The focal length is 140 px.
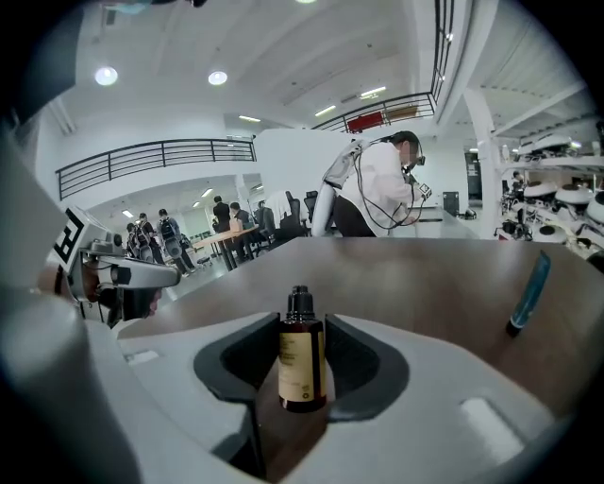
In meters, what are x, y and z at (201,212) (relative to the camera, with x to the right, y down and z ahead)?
(-4.685, -1.437, 5.666)

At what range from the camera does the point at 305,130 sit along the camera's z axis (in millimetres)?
3160

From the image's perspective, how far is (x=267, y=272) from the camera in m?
0.41

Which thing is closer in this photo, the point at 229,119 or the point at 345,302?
the point at 345,302

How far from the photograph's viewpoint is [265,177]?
4.40m

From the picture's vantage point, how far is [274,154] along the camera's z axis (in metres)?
3.92

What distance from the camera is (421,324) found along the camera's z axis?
14.6 centimetres

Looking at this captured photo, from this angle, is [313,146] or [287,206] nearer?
[287,206]

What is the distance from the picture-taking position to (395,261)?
318mm

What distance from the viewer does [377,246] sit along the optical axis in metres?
0.43

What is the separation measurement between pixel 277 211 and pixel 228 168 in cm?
316.8

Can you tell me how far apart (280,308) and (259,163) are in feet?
17.09

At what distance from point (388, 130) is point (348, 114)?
157.5cm

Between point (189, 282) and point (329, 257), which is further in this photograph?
point (189, 282)

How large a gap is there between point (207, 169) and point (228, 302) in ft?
14.97

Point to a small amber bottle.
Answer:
(302, 364)

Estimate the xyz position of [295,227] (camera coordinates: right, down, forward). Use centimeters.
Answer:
(-11.6, -24.6, 215.5)

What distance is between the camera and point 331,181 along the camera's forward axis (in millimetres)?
911
